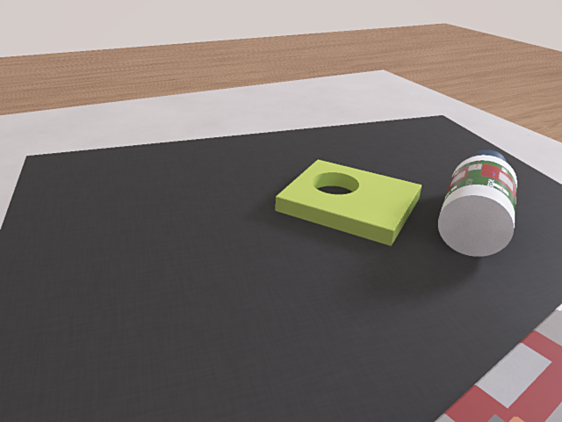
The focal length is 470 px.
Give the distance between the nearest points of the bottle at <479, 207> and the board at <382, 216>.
2 cm

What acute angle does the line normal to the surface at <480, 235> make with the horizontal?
0 degrees

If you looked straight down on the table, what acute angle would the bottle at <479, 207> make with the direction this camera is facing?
24 degrees

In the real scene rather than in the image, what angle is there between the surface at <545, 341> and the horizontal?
0 degrees

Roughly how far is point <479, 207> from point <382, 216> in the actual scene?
6 cm

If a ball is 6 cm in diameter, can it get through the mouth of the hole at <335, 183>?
no

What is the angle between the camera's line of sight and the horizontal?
32 degrees

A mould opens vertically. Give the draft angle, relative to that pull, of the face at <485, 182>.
88 degrees

